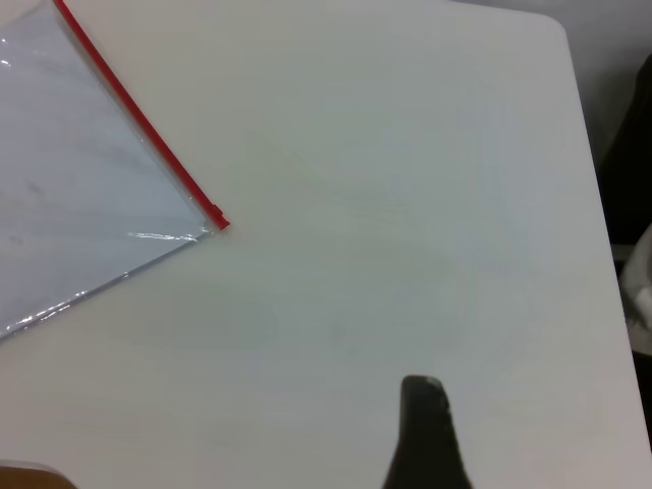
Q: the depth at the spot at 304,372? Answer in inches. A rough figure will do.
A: 19 inches
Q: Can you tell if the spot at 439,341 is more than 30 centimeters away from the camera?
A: yes
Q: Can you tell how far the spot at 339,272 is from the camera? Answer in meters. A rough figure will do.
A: 0.54 meters
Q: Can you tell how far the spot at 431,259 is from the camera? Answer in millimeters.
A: 553 millimeters
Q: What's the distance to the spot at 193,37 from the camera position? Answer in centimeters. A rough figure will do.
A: 67 centimeters
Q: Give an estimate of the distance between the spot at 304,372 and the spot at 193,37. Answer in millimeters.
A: 392 millimeters
